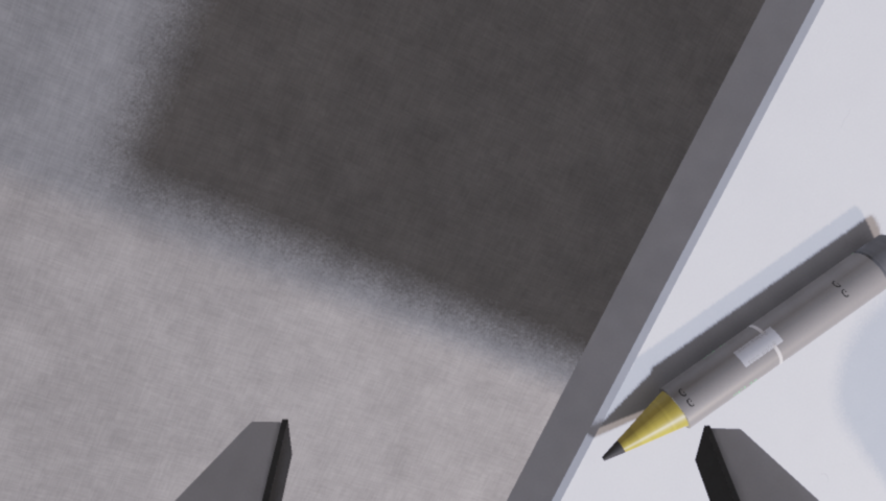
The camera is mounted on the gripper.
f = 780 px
Query: Please say if the marker near (761, 347) is on the left or right of the tool.
Result: right
Query: For alignment with the spot at pixel (782, 321), is a left correction of the hand required? (yes/no)
Result: no
Query: Give the horizontal offset in the image from the fingertips to the spot at pixel (784, 78). Measure in centimeters. Roughly is fine.
Result: right: 10 centimetres
Query: From the wrist camera, does the spot at pixel (555, 476) show up left or right of the gripper?
Result: right
Query: how much further does the gripper need to advance to be level with the marker near (761, 347)
Measure in centimeters. Roughly is fine.
Result: 12 centimetres
Query: If we only count the gripper's forward direction, how far is the spot at pixel (782, 321) from the fingertips, in centimeters? Roughly is fine.
Result: 12 centimetres
